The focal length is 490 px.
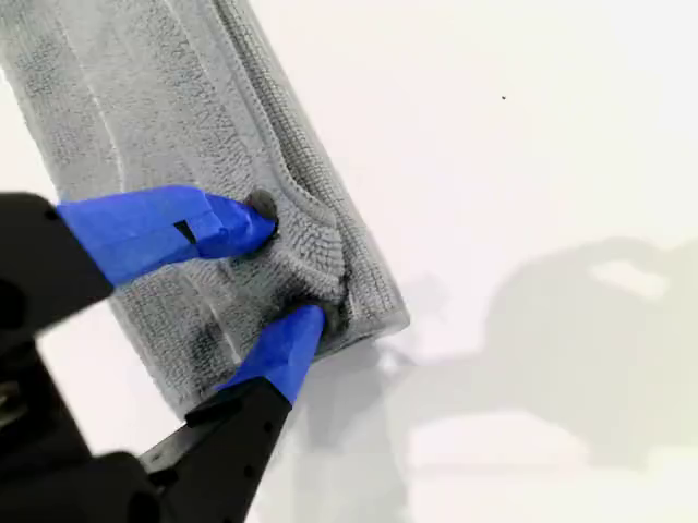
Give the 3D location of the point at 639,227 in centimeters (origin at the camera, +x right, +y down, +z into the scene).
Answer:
(6.8, -0.8, 11.7)

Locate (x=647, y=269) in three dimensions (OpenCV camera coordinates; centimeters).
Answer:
(7.0, 0.2, 11.8)

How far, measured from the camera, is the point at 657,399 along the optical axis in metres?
0.123

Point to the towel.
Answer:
[164,99]

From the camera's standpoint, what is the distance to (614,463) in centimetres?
13.1

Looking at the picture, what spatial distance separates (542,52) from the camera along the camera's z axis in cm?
12.0

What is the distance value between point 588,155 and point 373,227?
0.061 m

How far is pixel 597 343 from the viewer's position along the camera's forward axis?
12.7 centimetres

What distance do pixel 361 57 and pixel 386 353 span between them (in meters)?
0.089

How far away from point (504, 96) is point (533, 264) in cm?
4.4

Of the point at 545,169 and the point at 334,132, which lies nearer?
the point at 545,169

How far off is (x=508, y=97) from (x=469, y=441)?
0.099 m

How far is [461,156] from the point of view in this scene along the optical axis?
134mm

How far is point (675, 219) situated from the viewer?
0.373 ft

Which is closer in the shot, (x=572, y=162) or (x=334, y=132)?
(x=572, y=162)

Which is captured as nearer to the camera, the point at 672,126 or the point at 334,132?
the point at 672,126

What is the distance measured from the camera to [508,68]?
0.408 ft

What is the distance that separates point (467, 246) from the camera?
0.454ft
